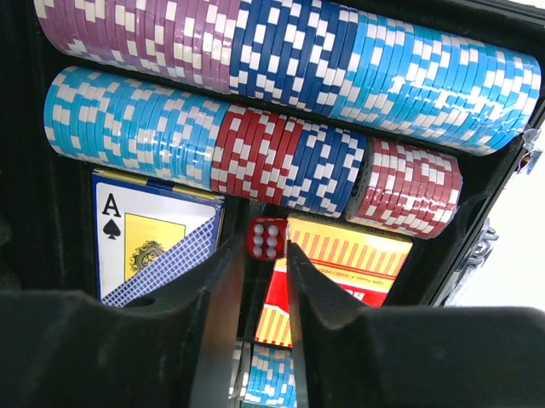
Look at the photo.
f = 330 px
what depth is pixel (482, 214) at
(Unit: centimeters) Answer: 14.9 centimeters.
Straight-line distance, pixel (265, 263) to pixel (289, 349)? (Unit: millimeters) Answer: 68 millimeters.
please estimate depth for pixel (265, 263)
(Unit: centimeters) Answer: 18.1 centimeters.
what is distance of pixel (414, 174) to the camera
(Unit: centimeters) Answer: 13.4 centimeters.
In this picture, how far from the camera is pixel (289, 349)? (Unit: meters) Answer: 0.210 meters.
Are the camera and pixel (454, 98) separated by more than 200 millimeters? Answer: Nope.
